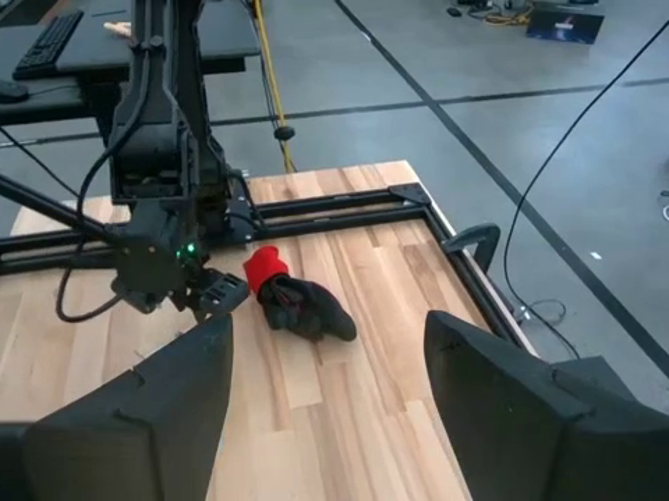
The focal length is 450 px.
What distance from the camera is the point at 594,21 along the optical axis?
12.581 ft

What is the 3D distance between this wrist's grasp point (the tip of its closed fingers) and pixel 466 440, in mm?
37

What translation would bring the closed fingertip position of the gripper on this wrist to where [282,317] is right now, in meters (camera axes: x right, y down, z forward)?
(-0.070, 0.071, 0.488)

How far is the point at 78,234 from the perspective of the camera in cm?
71.5

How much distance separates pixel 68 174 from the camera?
2.369m

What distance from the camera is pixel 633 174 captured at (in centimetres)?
255.5

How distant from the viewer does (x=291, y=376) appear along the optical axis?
576mm

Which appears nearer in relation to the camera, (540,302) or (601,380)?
(601,380)

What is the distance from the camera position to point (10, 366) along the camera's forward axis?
0.556 metres

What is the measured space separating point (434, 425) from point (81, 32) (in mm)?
1185

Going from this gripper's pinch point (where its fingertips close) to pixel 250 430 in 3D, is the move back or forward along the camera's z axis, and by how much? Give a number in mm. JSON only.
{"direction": "forward", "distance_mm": 411}

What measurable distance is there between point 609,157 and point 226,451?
2.838 meters

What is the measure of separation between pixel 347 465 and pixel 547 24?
4.445 metres

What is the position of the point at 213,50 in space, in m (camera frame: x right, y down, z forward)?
(-0.279, -0.461, 1.015)

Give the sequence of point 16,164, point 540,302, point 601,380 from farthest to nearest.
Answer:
point 16,164, point 540,302, point 601,380

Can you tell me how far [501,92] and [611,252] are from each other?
1.621 meters

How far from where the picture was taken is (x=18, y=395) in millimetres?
529

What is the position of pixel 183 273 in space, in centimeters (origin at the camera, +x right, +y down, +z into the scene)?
(-17.7, 2.7, 51.2)

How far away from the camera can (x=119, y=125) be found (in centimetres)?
44.5

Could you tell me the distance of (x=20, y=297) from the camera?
0.641 metres

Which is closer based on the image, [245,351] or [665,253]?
[245,351]

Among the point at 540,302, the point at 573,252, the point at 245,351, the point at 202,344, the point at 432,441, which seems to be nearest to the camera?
the point at 202,344

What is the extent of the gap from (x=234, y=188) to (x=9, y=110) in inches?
24.90

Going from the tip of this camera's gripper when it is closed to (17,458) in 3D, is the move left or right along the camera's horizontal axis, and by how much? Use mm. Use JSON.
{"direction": "left", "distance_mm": 23}

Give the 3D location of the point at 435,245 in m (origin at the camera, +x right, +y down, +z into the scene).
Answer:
(0.165, -0.008, 0.770)

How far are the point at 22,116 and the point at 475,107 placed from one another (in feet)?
9.053

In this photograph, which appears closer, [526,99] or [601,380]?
[601,380]
